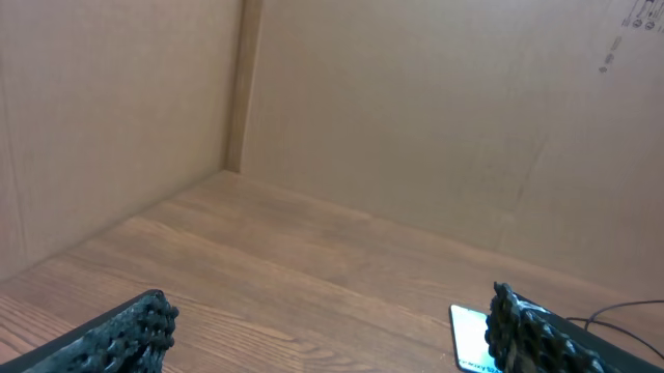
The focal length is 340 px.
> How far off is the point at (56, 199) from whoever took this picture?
The distance from the camera to the point at (56, 199) is 57.6 centimetres.
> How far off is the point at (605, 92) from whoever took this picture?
The distance from the camera to the point at (605, 92) is 78.2 centimetres.
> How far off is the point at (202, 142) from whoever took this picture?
The distance from the camera to the point at (202, 142) is 96.0 centimetres.
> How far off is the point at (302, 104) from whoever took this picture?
The distance from the camera to the point at (302, 104) is 97.6 centimetres.
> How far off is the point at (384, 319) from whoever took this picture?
The distance from the camera to the point at (384, 319) is 62.3 centimetres.
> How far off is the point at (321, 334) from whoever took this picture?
The distance from the camera to the point at (321, 334) is 56.3 centimetres.
